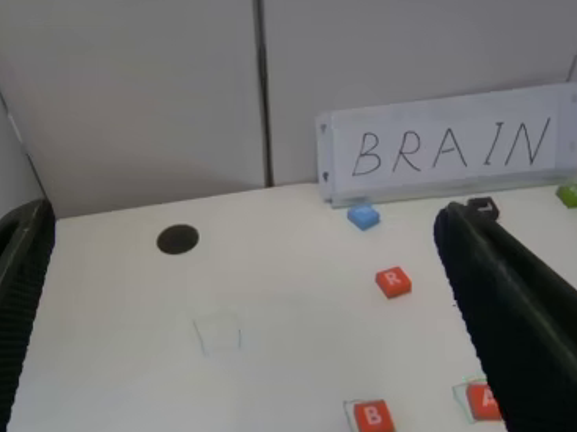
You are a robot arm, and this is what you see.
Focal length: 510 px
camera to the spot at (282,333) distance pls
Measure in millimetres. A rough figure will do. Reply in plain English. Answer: 576 mm from the camera.
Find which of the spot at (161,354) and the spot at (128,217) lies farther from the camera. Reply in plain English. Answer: Probably the spot at (128,217).
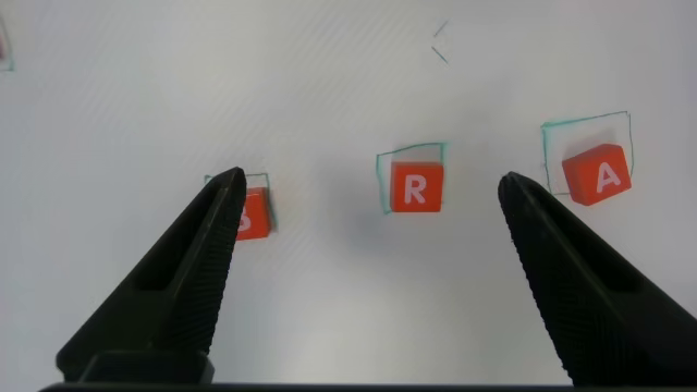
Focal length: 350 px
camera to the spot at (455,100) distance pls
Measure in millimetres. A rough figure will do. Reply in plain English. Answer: 214 mm from the camera.
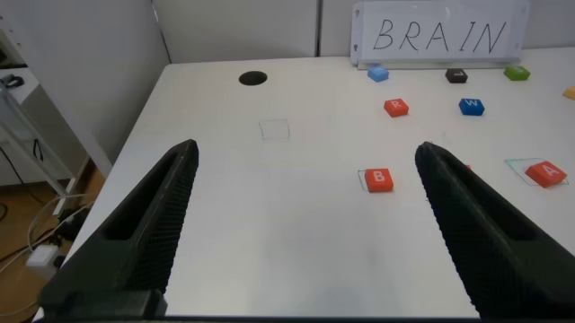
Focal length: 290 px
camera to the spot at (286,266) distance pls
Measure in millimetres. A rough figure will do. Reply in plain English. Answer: 313 mm from the camera.
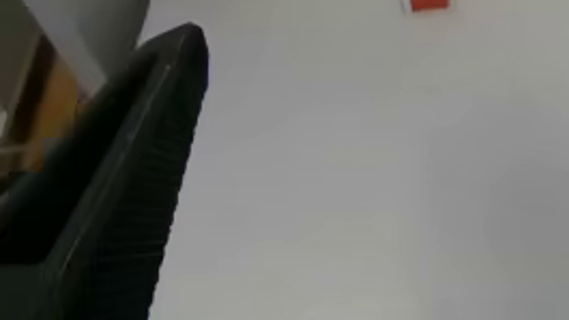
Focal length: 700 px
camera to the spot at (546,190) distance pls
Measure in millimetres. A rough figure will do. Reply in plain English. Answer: 421 mm from the camera.
